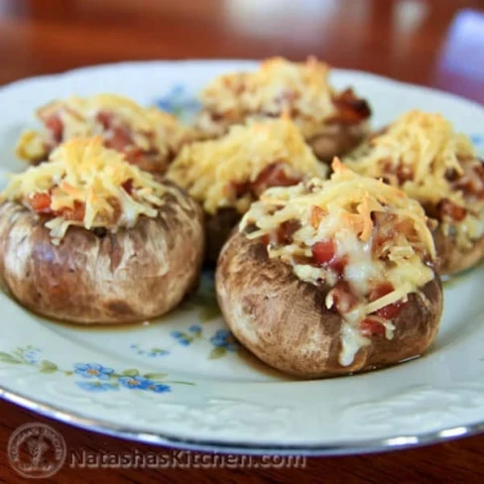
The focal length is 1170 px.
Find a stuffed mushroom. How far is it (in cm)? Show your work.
Location: (331, 278)
Edges: (216, 284), (434, 272)
Span in the image = √((434 − 216)² + (284 − 272)²) = 218 px
Actual span ≈ 5.0 cm
Distance from the camera = focal length × actual span / span in the image = 1170 × 5.0 / 218 = 26.8 cm
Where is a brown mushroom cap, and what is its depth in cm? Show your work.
Location: (305, 315)
Edges: (218, 292), (426, 347)
Span in the image = √((426 − 218)² + (347 − 292)²) = 215 px
Actual span ≈ 4.9 cm
Distance from the camera = focal length × actual span / span in the image = 1170 × 4.9 / 215 = 26.7 cm
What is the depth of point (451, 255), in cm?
31.0
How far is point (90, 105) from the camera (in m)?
0.337
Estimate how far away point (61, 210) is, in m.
0.279
